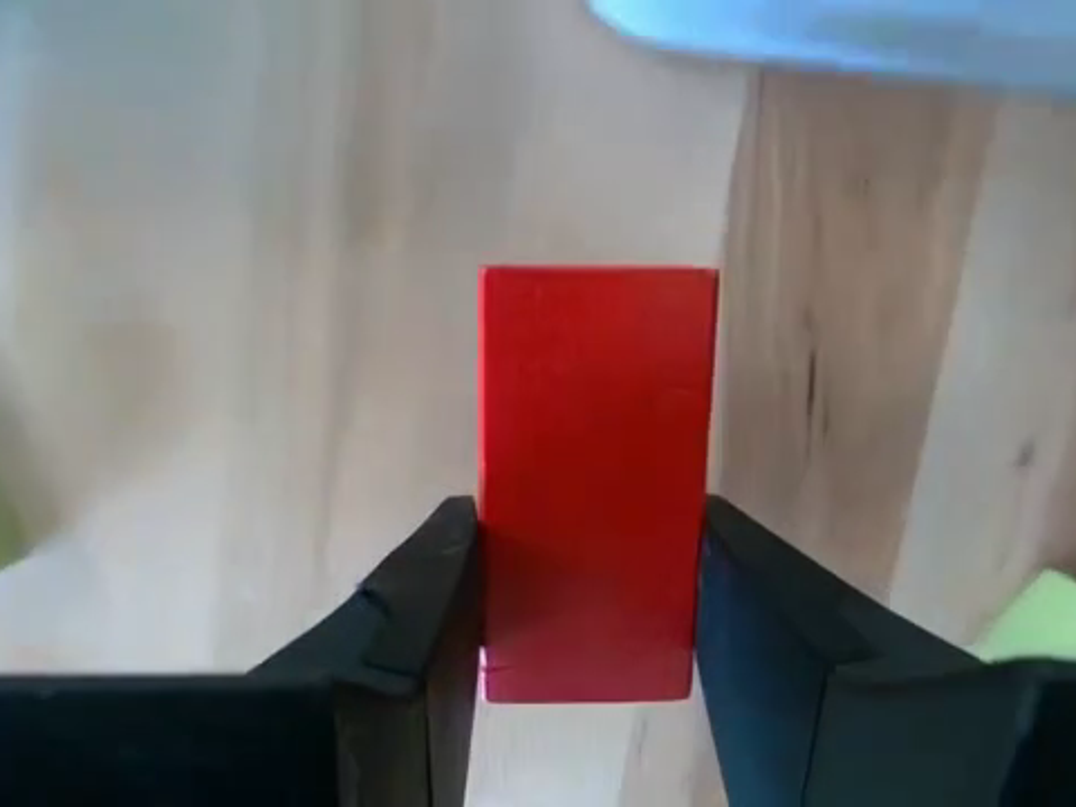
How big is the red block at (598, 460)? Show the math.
Real size: about 5.5 cm
Endpoints: (598, 270), (598, 700)
Apparent size = 700 - 270 = 430 px
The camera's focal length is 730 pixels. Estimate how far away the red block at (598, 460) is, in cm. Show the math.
Depth = focal length * real size / apparent size = 730 * 5.5 / 430 = 9.3 cm
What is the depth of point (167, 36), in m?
0.130
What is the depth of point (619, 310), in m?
0.085
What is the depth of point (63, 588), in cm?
14.8
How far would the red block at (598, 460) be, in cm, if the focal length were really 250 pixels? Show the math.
Depth = focal length * real size / apparent size = 250 * 5.5 / 430 = 3.2 cm
